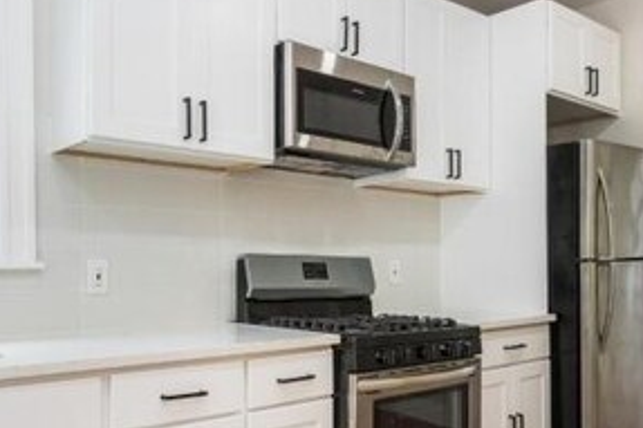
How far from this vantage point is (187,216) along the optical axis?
8.80 ft

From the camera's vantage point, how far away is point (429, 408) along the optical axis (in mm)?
2563

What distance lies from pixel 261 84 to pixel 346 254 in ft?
3.51

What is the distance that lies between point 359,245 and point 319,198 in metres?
0.35

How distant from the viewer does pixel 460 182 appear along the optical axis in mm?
3511

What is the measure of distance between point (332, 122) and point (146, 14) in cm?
83

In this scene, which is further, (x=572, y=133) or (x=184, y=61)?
(x=572, y=133)

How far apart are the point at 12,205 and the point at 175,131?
0.59 metres

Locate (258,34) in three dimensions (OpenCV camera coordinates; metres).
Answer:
(-0.24, -0.66, 2.60)

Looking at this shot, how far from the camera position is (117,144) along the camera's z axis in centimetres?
224

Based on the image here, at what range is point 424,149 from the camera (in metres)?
3.32

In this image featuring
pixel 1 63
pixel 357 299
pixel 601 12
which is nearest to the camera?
pixel 1 63

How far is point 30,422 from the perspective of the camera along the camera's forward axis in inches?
62.4

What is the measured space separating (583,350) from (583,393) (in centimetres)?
20

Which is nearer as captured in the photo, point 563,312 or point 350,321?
point 350,321

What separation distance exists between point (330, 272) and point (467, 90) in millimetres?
1221

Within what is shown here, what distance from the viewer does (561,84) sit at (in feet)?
11.9

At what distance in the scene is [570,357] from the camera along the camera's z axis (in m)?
3.39

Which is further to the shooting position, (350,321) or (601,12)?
(601,12)

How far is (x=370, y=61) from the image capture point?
3.05 meters

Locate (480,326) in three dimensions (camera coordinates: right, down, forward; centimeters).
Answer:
(66, 48, 292)

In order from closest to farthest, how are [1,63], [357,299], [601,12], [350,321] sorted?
[1,63], [350,321], [357,299], [601,12]

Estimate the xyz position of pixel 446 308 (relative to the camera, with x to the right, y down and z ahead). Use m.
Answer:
(0.69, 0.53, 3.86)
